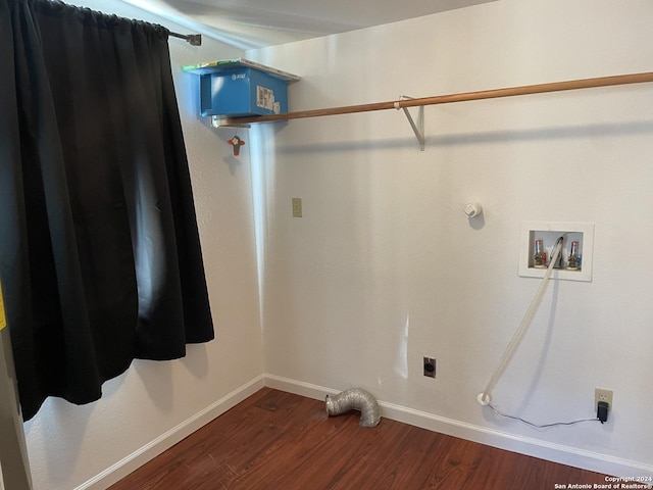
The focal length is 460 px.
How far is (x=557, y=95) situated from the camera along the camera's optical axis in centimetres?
191

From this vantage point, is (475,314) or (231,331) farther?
(231,331)

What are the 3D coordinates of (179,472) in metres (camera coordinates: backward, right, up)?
(-2.13, -0.69, -1.06)

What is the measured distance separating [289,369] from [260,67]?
68.8 inches

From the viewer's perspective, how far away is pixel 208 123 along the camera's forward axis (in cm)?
244

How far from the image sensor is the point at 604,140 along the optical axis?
1.84 meters

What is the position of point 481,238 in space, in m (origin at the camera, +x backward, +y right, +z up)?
(-2.13, 0.72, 0.03)

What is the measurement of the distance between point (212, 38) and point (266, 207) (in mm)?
966

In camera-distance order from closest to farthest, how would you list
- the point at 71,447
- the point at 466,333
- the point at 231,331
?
the point at 71,447 → the point at 466,333 → the point at 231,331

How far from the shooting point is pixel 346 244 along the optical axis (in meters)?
2.51

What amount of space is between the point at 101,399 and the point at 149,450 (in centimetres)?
41

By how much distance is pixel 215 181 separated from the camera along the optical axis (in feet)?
8.22

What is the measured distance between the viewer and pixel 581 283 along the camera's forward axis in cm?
195

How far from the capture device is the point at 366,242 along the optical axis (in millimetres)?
2443

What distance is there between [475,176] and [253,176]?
4.30 feet

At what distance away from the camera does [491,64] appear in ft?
6.63

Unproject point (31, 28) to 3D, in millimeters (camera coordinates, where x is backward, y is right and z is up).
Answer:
(-1551, -1001, 735)

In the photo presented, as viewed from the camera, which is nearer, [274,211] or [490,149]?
[490,149]

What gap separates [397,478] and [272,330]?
116 cm

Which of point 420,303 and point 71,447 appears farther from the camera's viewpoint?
point 420,303

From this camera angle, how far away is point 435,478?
2.02 metres

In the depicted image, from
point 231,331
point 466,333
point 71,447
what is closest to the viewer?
point 71,447

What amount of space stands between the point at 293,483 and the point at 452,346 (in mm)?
983
